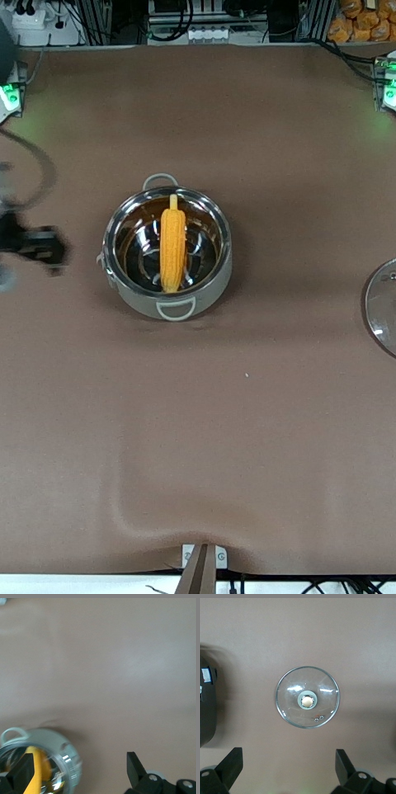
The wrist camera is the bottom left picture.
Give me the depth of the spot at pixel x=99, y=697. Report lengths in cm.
51.3 cm
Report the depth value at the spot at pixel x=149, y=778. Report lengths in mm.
104 mm
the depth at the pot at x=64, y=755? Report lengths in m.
0.408 m
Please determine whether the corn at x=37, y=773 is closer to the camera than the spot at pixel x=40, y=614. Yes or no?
yes
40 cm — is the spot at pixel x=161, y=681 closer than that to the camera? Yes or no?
no
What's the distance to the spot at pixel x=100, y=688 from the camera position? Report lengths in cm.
51.1 cm
